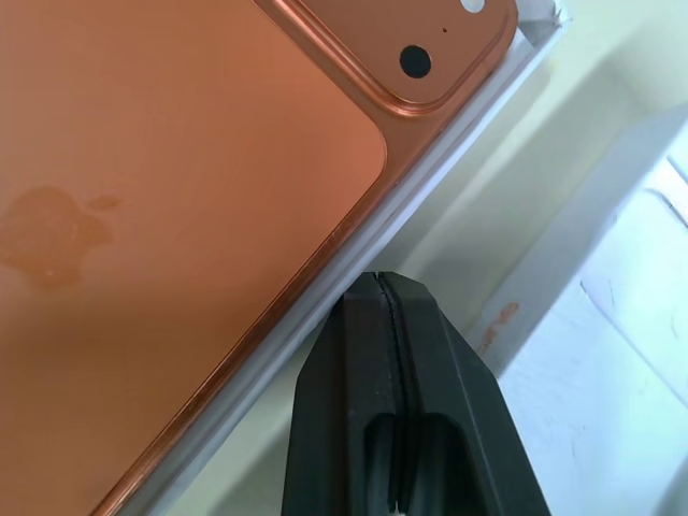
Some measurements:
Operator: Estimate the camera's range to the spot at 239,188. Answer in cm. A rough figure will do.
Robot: 8 centimeters
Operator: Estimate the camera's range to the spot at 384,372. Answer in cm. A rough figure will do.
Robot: 6 centimeters
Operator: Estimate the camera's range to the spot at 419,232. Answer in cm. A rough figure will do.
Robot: 11 centimeters
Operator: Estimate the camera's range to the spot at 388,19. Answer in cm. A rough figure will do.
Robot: 9 centimeters
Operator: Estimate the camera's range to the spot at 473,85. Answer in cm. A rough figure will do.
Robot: 9 centimeters
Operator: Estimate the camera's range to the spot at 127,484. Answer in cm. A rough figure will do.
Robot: 7 centimeters
